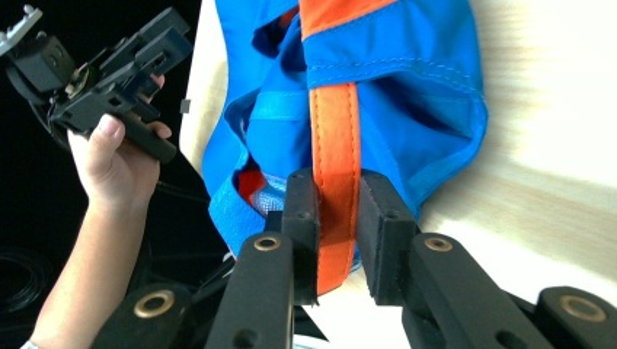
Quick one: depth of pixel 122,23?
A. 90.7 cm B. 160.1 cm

A. 90.7 cm

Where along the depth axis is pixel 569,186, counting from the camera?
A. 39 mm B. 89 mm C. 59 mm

B. 89 mm

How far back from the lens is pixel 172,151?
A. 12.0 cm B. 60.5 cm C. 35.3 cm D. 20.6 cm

C. 35.3 cm

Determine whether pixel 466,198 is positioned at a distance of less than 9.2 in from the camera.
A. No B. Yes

B. Yes

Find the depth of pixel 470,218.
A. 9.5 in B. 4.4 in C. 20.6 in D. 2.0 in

B. 4.4 in

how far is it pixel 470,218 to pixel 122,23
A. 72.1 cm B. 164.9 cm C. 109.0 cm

C. 109.0 cm

